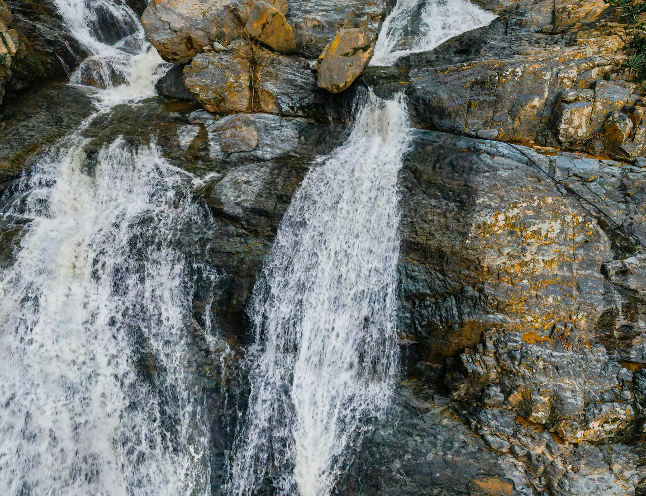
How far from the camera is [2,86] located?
9.29m

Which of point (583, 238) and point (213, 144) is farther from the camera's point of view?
point (213, 144)

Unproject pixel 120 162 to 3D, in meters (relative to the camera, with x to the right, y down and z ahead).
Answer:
(-4.20, -1.75, 8.59)

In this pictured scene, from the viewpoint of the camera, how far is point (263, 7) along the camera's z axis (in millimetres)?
9891

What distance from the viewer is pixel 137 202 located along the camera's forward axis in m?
8.21

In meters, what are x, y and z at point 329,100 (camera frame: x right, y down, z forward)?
(0.20, -3.46, 9.54)

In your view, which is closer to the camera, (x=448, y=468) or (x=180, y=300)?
(x=448, y=468)

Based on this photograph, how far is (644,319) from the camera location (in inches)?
231

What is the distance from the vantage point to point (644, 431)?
5258mm

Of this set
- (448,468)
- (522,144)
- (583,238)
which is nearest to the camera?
(448,468)

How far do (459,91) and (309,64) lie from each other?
3836 millimetres

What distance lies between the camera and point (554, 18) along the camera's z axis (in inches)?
381

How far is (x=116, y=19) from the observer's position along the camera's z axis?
41.6 ft

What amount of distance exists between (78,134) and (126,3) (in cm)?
685

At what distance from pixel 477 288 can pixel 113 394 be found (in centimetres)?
634

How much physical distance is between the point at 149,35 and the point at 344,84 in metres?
4.94

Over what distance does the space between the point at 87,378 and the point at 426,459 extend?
5658 mm

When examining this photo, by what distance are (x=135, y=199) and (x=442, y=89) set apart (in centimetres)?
691

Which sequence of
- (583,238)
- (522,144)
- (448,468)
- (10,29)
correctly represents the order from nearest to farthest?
(448,468), (583,238), (522,144), (10,29)

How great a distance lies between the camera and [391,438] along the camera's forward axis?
19.2ft

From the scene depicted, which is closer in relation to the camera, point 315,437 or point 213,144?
point 315,437

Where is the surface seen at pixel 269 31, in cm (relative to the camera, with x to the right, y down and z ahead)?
(-126, -528, 1010)

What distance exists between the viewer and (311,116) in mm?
9401
